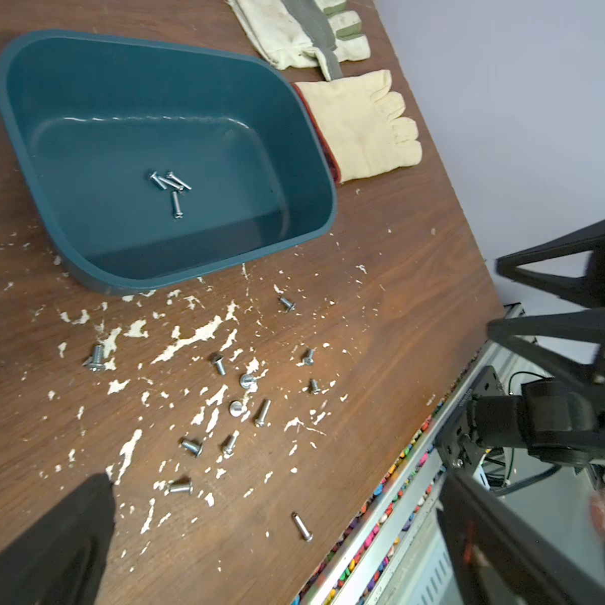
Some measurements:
fingertips—the screw at (96, 362) distance?
Answer: 18.5 cm
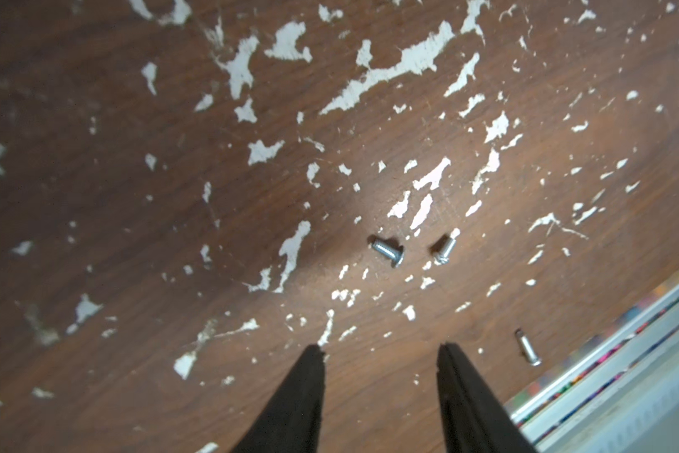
fingertips—the small grey screw at (394, 254) distance?
Answer: 4.9 cm
